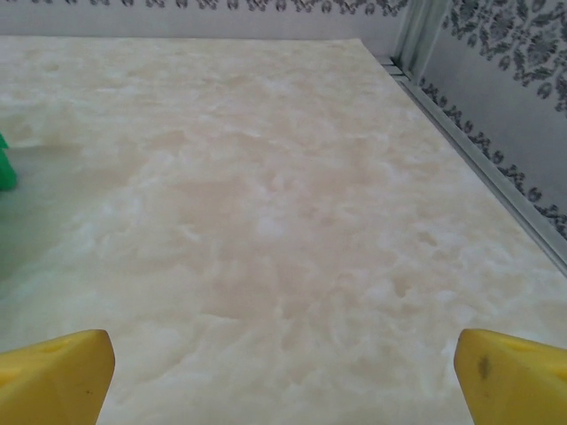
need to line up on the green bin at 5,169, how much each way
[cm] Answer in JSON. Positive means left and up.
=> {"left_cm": 18.0, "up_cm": 0.3}
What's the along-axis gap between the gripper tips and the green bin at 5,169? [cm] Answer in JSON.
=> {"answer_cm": 14.6}
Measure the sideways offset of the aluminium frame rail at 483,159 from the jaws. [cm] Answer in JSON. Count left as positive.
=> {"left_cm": -22.2}
